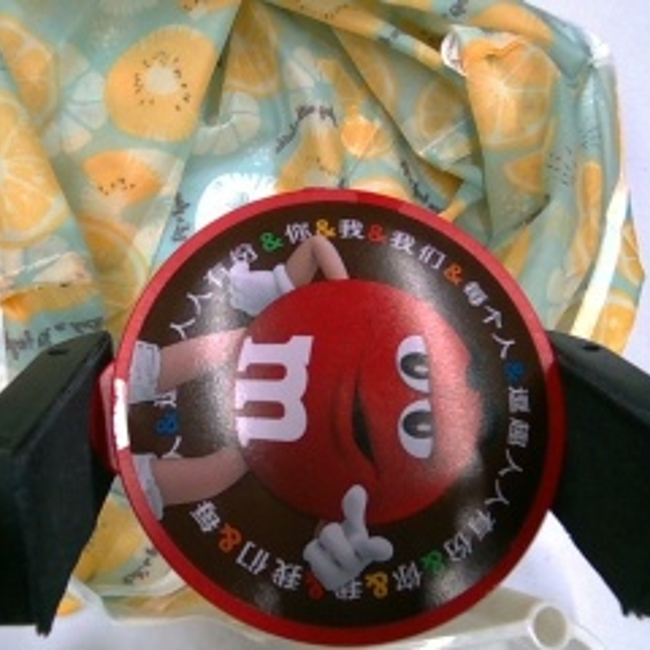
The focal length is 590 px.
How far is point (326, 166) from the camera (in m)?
0.241
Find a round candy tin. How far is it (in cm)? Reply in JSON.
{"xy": [337, 402], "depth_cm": 8.2}
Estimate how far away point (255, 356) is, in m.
0.083
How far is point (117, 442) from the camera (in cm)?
8.0
